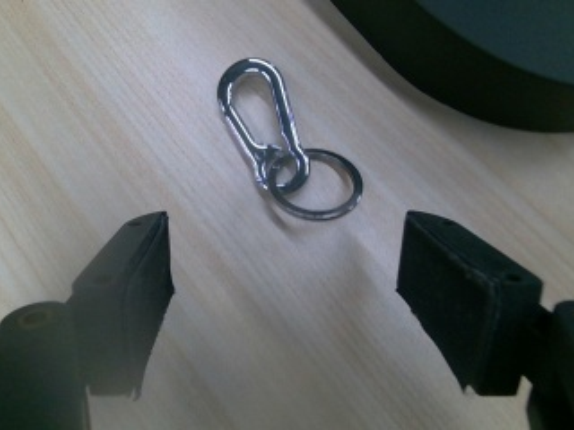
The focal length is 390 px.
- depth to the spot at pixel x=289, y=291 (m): 0.13
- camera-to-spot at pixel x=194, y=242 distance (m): 0.13
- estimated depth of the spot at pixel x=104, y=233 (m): 0.13
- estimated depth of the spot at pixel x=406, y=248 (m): 0.10
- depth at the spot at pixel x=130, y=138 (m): 0.13
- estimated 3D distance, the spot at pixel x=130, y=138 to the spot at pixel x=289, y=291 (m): 0.08
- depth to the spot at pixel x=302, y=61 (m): 0.14
